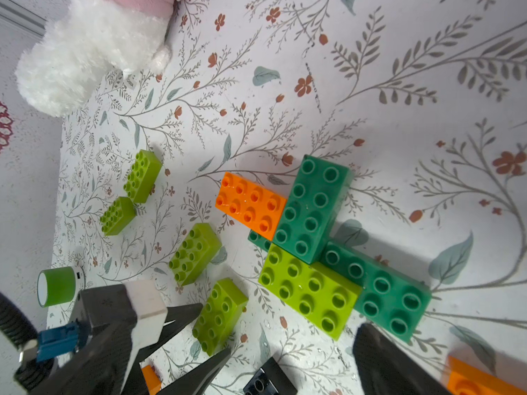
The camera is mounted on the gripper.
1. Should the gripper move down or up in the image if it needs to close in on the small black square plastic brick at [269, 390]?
down
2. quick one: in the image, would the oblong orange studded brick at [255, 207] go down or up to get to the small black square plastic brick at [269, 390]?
down
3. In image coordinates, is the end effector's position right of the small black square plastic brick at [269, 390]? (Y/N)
N
